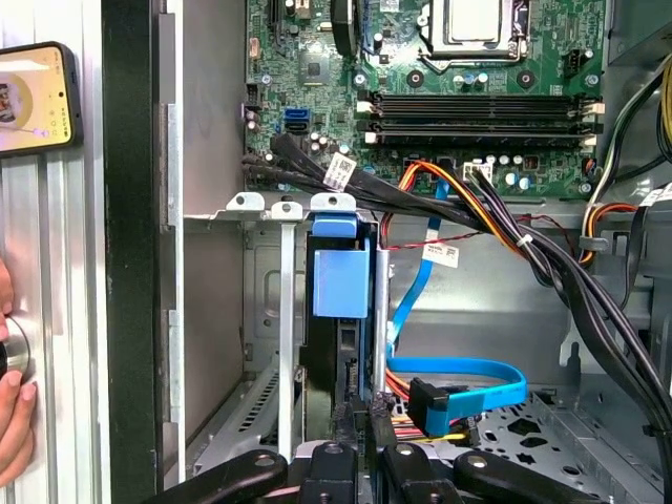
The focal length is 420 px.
<question>Estimate the distance from the camera to point (513, 488). (Unit: m)</question>
<answer>0.093 m</answer>
<question>Estimate the distance from the camera to point (492, 97). (Unit: m)</question>
<answer>0.279 m</answer>
<question>Estimate the distance from the camera to point (24, 448). (Unit: m)</question>
<answer>0.341 m</answer>
<question>Estimate the distance from the camera to point (245, 318). (Unit: m)</question>
<answer>0.322 m</answer>
<question>Estimate the distance from the camera to point (76, 43). (Unit: m)</question>
<answer>0.322 m</answer>
<question>Estimate the distance from the camera to point (173, 383). (Unit: m)</question>
<answer>0.159 m</answer>
<question>What's the range from the camera to point (172, 452) in m?</question>
<answer>0.162 m</answer>
